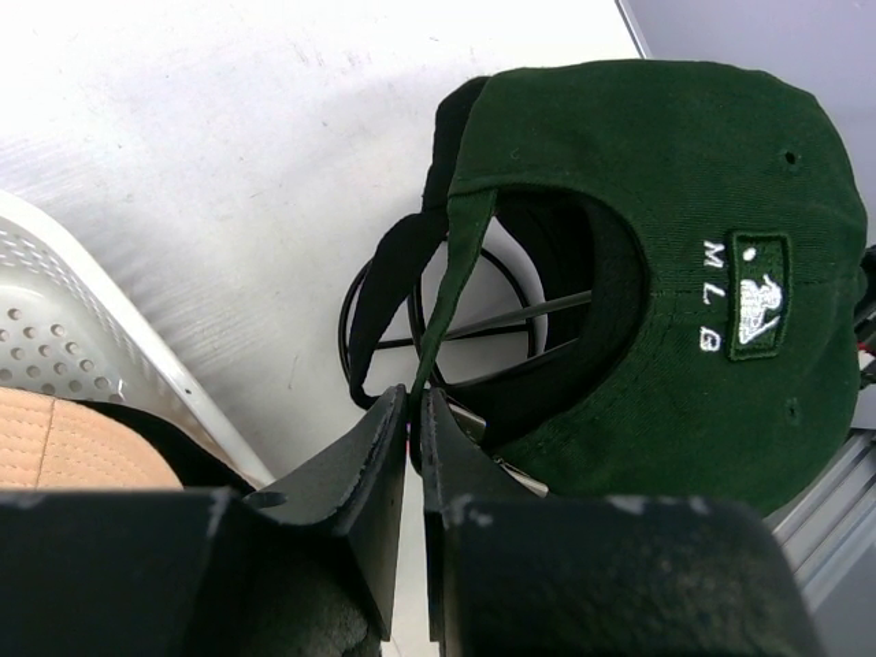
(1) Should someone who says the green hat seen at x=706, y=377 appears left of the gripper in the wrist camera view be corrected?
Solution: Yes.
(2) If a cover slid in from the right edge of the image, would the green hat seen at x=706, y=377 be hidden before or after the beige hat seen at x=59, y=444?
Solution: Before.
